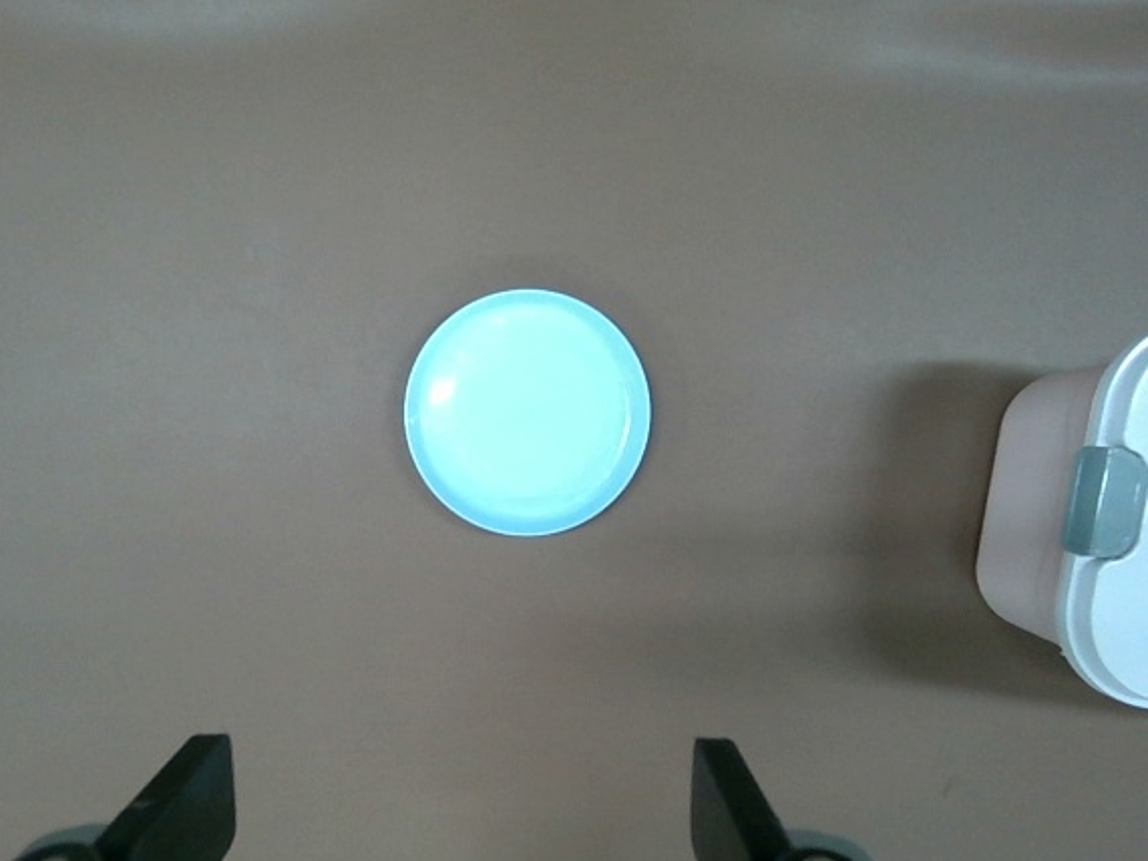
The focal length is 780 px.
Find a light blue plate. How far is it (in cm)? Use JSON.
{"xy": [529, 407], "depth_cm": 60.2}
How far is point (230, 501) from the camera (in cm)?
61.1
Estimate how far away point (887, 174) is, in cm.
59.8
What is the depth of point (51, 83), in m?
0.591
